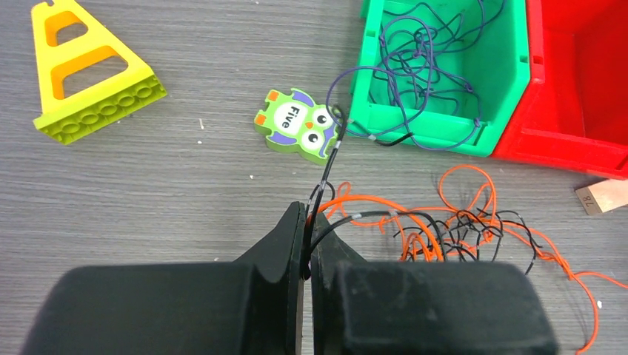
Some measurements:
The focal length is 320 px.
**If the gripper's lateral error is its position minus the small wooden block at 603,196's, with rightward positive in the camera view, is that error negative or positive?**
Negative

**To get the small wooden block at 603,196 more centred, should the arm rotate the camera a bit left?**
No

**Suppose a toy car drives from the red bin at 587,44 straight to the photo's right side. Does it have to cross the middle of the photo?**
No

**If this photo were flipped left-to-right, on which side would the red bin at 587,44 appear, left or right?**
Left

**Treating the image as a 2D array with row 0 at the bottom, is the small wooden block at 603,196 in a lower-numbered row than the owl block at 295,123?**
Yes

